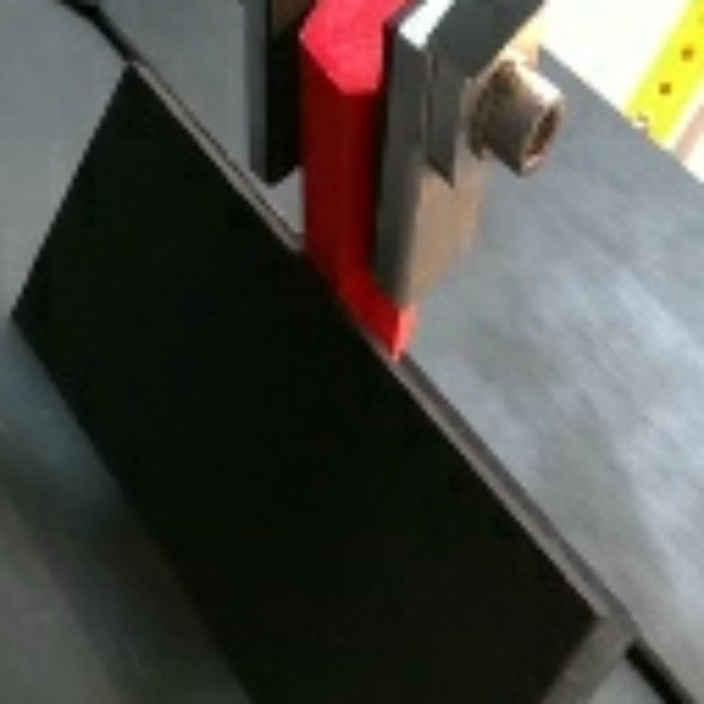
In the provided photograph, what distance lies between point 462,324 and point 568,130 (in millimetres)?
128

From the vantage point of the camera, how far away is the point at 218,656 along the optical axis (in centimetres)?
14.9

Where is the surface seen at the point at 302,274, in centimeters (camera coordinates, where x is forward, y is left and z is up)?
(15.0, 0.9, 1.0)

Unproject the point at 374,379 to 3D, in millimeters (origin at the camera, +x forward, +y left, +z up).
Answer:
(142, -3, -3)

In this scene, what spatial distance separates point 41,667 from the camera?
0.384 feet

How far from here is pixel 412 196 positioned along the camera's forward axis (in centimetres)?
12.1

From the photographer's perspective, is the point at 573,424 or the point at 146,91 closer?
the point at 146,91

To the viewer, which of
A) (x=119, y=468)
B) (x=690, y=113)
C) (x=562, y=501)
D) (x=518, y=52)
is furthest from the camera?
(x=690, y=113)

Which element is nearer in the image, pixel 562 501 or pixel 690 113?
pixel 562 501

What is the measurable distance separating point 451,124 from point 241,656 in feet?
0.260

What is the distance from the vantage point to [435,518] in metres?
0.136

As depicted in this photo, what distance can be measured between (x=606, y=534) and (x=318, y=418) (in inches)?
9.68

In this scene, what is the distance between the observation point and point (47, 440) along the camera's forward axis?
158 mm

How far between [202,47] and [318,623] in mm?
396

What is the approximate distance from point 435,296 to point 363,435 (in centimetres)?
27.9

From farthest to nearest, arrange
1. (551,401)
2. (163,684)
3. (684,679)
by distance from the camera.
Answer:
(551,401), (684,679), (163,684)

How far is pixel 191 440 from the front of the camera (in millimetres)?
158

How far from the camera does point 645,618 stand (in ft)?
1.131

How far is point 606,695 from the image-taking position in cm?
29.0

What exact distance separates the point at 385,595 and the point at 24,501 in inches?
2.37

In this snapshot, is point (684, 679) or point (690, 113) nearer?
point (684, 679)

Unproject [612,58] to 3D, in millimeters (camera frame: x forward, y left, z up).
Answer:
(592, -174, 147)

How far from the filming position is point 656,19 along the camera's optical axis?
1.893ft
